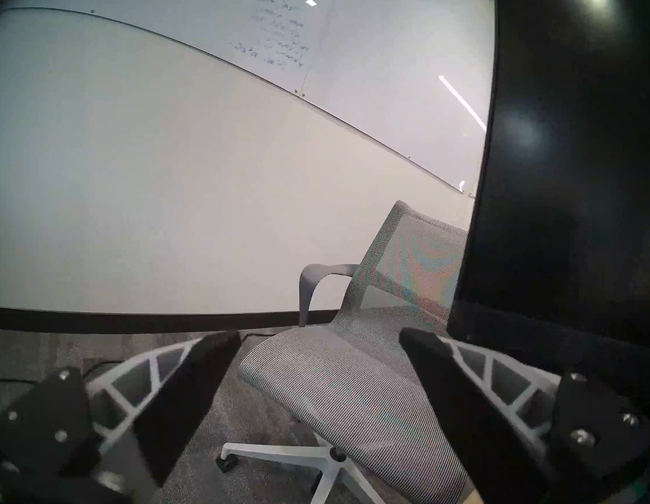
**Question:** How far is the surface at (x=370, y=107) from me, looking through this camera? A rough figure will do.
**Answer:** 5 ft

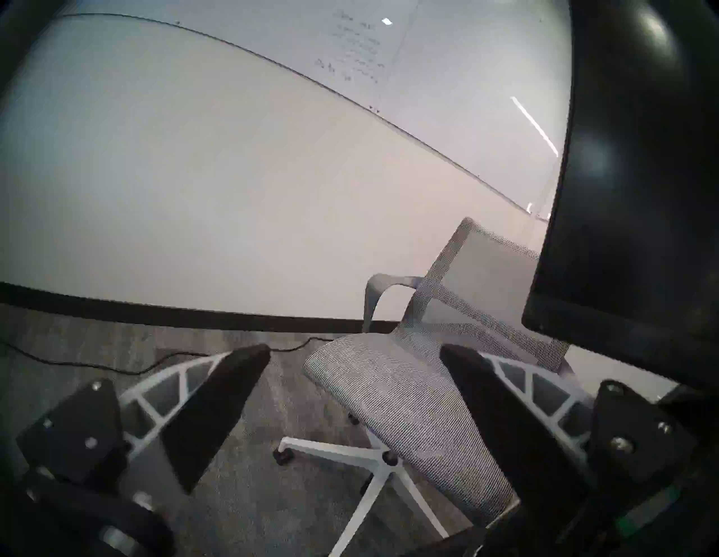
**Question:** How far is the grey chair seen at (x=407, y=390) from me, looking through this camera? A rough figure will do.
**Answer:** 2 ft

